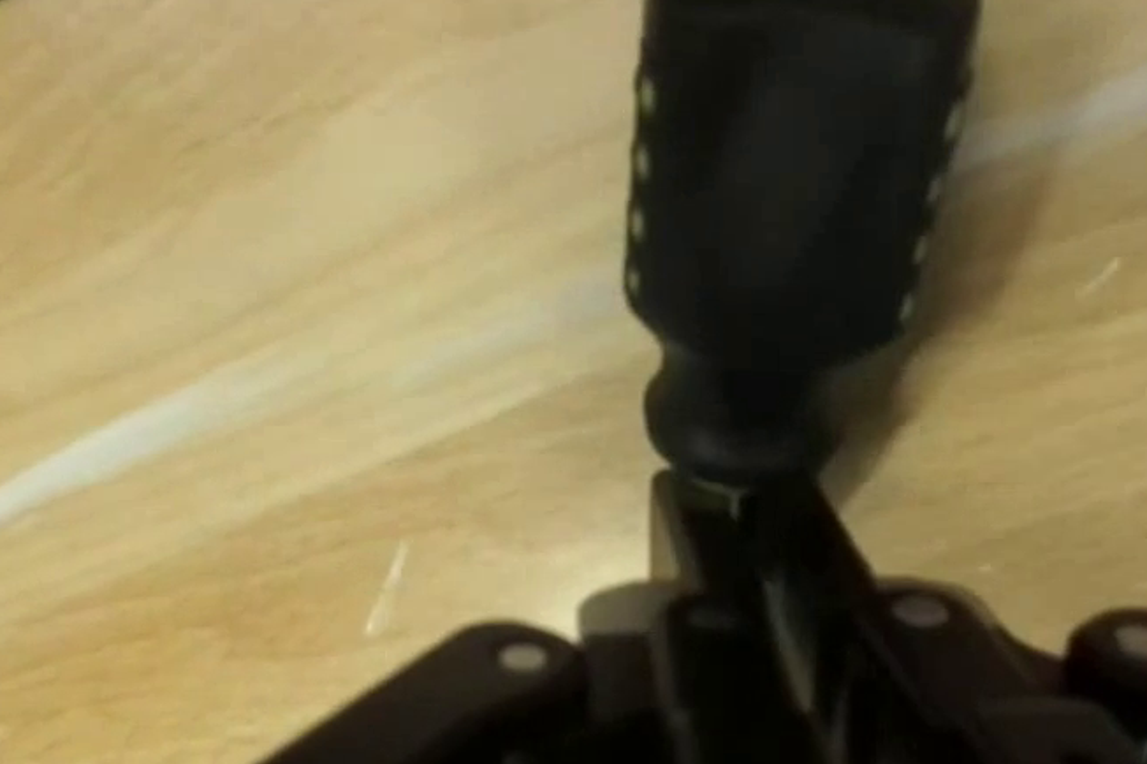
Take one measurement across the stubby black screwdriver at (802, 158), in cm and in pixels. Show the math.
Real size ≈ 3.2 cm
Opposite edges: (633, 138), (946, 175)
Size in pixels = √((946 − 633)² + (175 − 138)²) = 315 px
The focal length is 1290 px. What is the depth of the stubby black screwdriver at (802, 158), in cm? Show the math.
Depth = focal length × real size ÷ size in pixels = 1290 × 3.2 ÷ 315 = 13.1 cm
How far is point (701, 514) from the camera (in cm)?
15.8
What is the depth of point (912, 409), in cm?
16.8
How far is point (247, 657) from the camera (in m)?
0.22
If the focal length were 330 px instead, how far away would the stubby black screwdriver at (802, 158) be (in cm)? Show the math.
Depth = focal length × real size ÷ size in pixels = 330 × 3.2 ÷ 315 = 3.4 cm
